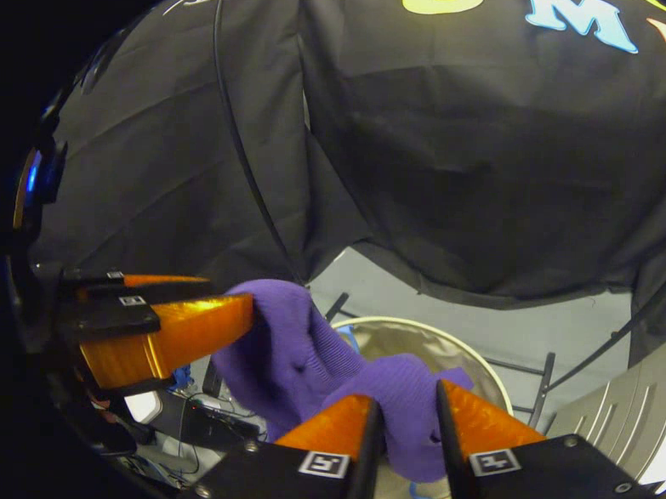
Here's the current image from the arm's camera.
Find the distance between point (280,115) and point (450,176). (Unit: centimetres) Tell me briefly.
Around 57.2cm, point to point.

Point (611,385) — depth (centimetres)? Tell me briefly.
Estimated at 22.9cm.

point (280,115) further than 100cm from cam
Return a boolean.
False

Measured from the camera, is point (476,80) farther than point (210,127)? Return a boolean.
False

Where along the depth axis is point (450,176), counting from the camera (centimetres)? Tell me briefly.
The camera is 59.3cm from point (450,176).

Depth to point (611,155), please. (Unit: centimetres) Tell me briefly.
Its depth is about 33.1cm.

